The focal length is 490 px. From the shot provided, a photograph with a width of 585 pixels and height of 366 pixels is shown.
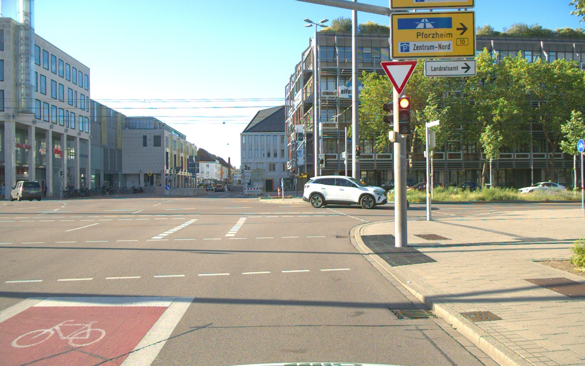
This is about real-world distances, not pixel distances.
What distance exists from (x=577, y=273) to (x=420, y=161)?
61.3m

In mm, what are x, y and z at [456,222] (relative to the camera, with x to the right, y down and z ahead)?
(5582, 1403, 17262)

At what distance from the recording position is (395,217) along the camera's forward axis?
799 inches

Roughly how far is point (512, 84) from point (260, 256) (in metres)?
55.0

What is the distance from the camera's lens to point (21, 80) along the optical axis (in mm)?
61144

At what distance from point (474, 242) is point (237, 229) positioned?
7.11m

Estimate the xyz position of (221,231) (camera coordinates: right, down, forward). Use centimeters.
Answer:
(-229, 147, 1488)

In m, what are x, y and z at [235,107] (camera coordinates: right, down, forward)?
(-4.63, -5.19, 36.82)

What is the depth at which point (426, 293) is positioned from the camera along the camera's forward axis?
6.72 m

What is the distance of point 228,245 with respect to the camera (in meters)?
11.5

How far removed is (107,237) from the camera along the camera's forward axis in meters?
13.0

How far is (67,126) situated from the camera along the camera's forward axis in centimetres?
7620

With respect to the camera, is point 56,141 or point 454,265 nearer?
point 454,265

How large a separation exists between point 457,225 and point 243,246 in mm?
7851

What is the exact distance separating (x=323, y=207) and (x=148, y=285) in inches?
746

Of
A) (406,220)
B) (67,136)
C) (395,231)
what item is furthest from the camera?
(67,136)

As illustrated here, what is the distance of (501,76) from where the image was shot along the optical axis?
61.0 m

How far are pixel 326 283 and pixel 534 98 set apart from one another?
58980mm

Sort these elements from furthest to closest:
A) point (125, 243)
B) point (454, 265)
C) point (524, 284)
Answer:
point (125, 243) > point (454, 265) > point (524, 284)

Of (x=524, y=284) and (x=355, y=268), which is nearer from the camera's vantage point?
(x=524, y=284)

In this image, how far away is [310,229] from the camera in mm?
15082

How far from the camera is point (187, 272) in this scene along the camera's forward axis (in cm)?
811
